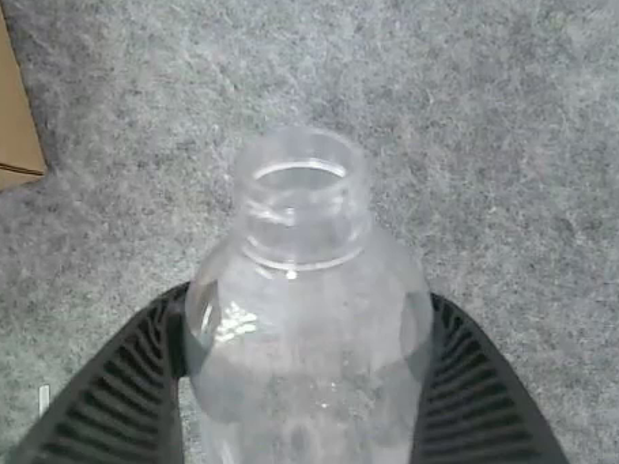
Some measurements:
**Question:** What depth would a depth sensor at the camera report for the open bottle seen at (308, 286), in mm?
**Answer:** Roughly 118 mm.

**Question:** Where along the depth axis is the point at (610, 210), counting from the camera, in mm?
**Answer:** Roughly 214 mm.

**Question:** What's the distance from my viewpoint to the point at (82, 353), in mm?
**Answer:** Roughly 219 mm.

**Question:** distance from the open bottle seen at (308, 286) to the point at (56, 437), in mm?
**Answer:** Roughly 50 mm.

